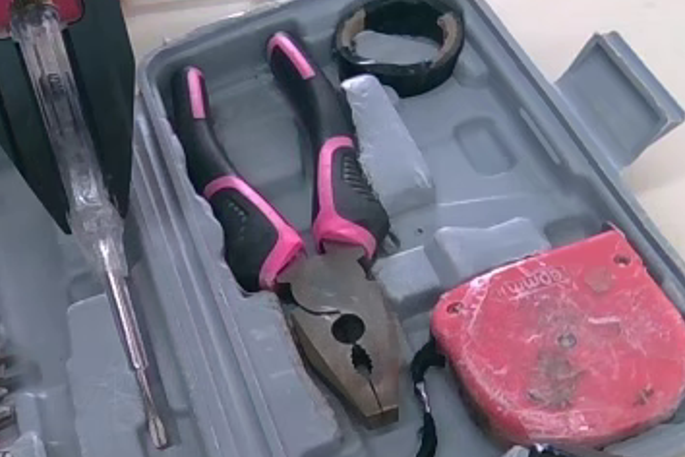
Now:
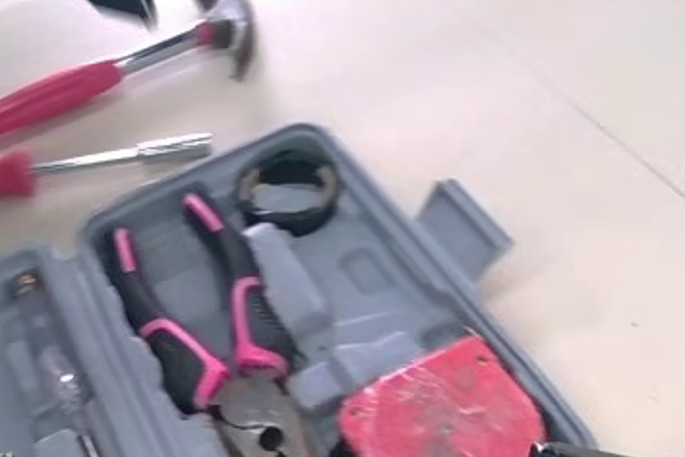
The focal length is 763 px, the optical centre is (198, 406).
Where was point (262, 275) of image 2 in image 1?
[357, 136]
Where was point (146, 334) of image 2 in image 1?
[209, 193]
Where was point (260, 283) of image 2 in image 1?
[354, 145]
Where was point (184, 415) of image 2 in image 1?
[246, 292]
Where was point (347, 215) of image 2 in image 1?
[469, 75]
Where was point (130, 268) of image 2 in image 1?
[200, 114]
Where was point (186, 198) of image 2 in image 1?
[274, 39]
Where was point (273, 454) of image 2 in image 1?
[349, 347]
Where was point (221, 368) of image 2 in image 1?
[296, 241]
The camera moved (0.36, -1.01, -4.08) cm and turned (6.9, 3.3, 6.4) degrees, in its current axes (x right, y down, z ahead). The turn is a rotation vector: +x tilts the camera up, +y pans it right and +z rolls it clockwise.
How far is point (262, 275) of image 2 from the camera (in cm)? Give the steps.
Same point in image 1: (357, 136)
Lens distortion: small
Corrected for the turn = (357, 136) rotated by (-6.9, -3.3, -6.4) degrees = (282, 225)
Disparity in y = 225 - 275 = -50 px
Pixels from centre = 225 - 406 = -181 px
Depth = (focal length · move down - pixels from centre · move ahead) / disparity = (763 · (-1.01) - (-181) · (-4.08)) / (-50) = (-770.63 - 738.48) / (-50) = -1509.11 / (-50) = 30.2 cm
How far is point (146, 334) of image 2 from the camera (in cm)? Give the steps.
Same point in image 1: (209, 193)
Lens distortion: small
Corrected for the turn = (209, 193) rotated by (-6.9, -3.3, -6.4) degrees = (147, 291)
Disparity in y = 291 - 334 = -43 px
Pixels from centre = 291 - 406 = -115 px
Depth = (focal length · move down - pixels from centre · move ahead) / disparity = (763 · (-1.01) - (-115) · (-4.08)) / (-43) = (-770.63 - 469.2) / (-43) = -1239.83 / (-43) = 28.8 cm
